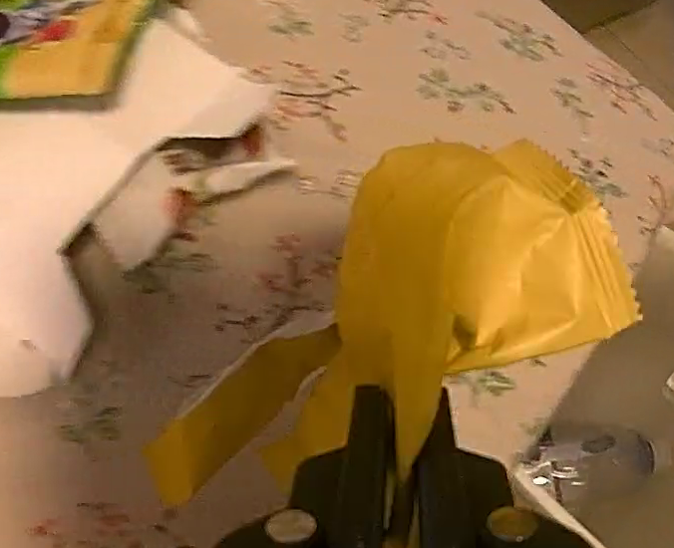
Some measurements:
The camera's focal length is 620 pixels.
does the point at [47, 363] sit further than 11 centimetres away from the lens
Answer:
yes
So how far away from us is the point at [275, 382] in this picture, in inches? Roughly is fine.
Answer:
approximately 6 inches
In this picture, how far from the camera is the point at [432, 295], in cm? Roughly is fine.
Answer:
approximately 10 centimetres
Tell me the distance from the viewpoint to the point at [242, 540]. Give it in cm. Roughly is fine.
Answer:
approximately 8 centimetres
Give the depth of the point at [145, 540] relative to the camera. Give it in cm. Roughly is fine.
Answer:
approximately 18 centimetres
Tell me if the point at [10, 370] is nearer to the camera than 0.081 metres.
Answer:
no
